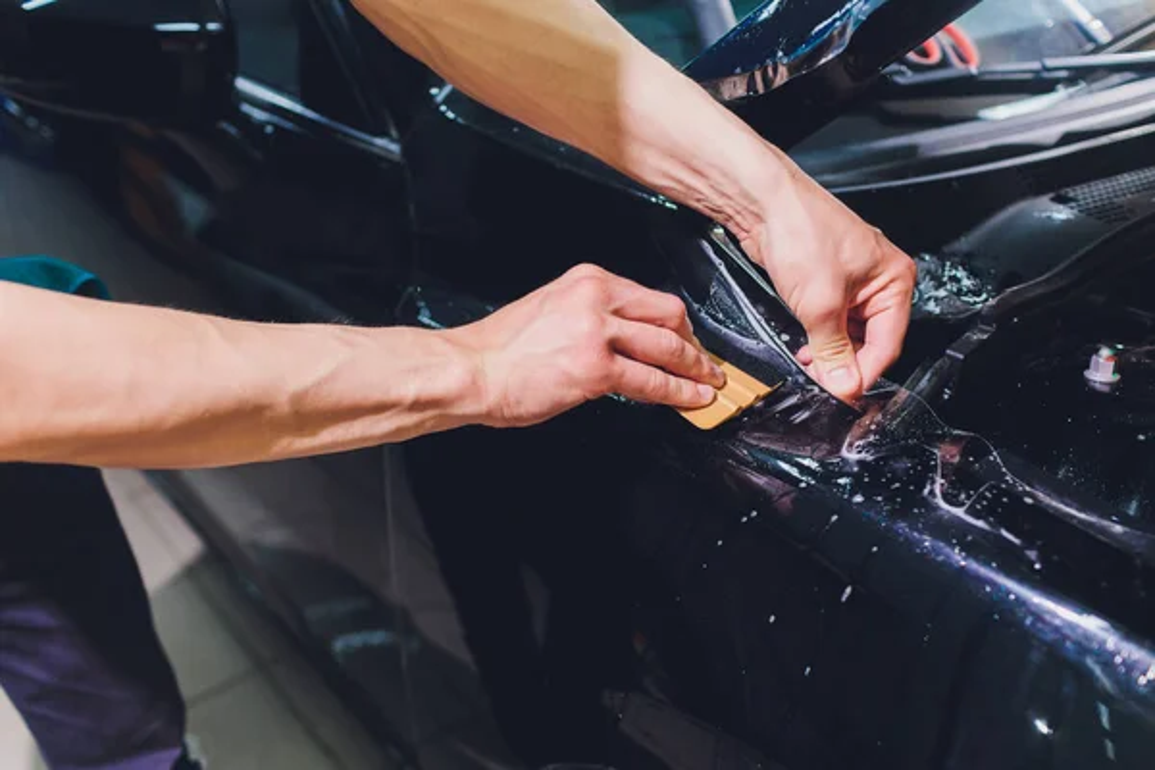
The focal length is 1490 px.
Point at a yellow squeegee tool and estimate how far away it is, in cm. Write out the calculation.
Pixel: (728, 397)
Endpoints: (692, 422), (780, 384)
Apparent size = sqrt((780 - 692)**2 + (422 - 384)**2) = 96 px
Actual size ~ 6.0 cm
Depth = focal length * actual size / apparent size = 1490 * 6.0 / 96 = 93.1 cm
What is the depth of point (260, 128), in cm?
120.9
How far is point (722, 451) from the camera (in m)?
0.894
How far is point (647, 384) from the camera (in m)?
0.910
